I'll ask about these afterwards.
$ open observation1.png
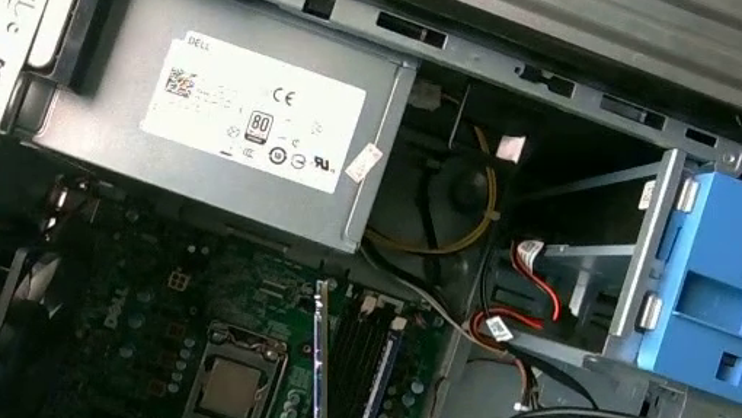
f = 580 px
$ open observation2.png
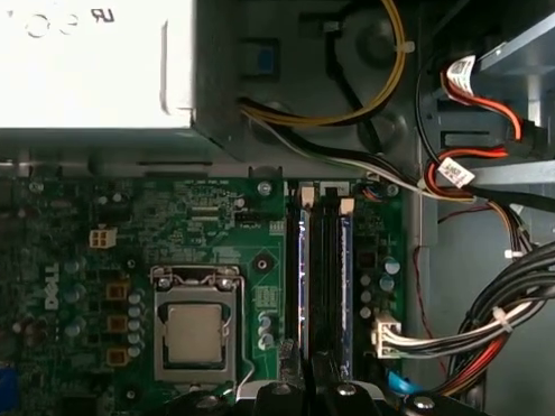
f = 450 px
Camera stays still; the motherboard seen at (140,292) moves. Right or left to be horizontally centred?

Right

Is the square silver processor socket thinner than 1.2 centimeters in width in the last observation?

No

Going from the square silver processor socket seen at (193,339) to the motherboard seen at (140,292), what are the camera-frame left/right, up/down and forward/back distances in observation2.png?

3.1 centimeters left / 2.5 centimeters up / 0.5 centimeters forward

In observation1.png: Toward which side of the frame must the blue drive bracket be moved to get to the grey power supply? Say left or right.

Left

